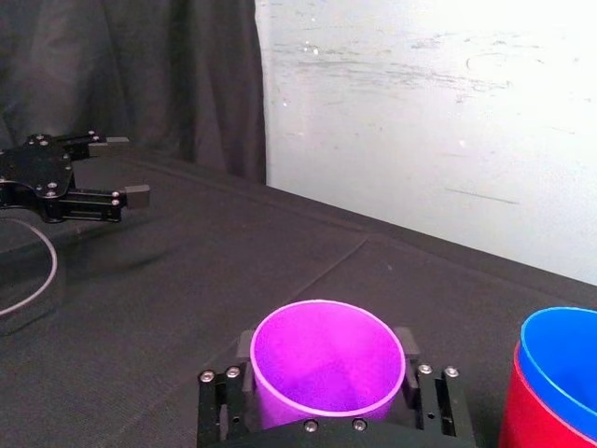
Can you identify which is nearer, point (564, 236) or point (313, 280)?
point (313, 280)

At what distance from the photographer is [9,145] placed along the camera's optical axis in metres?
0.60

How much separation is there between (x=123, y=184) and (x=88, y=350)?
0.37m

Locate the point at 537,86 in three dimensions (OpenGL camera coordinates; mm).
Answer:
(353, 215, -545)

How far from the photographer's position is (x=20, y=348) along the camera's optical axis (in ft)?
0.86

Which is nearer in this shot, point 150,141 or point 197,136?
point 150,141

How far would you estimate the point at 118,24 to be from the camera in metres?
0.66

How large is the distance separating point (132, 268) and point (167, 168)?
32.2 centimetres

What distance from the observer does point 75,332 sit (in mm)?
277

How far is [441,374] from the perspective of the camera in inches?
5.92

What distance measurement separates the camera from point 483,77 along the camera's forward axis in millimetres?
584

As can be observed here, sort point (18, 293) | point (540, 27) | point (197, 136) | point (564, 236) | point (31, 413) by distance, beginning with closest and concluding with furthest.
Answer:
point (31, 413), point (18, 293), point (540, 27), point (564, 236), point (197, 136)

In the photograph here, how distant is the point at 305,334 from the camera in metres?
0.18

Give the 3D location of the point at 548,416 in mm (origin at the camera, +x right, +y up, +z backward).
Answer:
(87, -66, -128)

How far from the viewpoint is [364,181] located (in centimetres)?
79.0

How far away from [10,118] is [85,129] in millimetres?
113

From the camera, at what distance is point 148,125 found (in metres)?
0.77

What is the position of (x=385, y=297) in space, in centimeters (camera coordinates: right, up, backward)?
(7.3, -5.9, -32.1)

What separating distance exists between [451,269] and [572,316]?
7.83 inches

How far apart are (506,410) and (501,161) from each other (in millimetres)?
551

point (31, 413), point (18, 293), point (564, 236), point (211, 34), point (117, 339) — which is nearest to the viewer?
point (31, 413)

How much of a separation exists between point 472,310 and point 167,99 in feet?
2.34

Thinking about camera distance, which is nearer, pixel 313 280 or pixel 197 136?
pixel 313 280
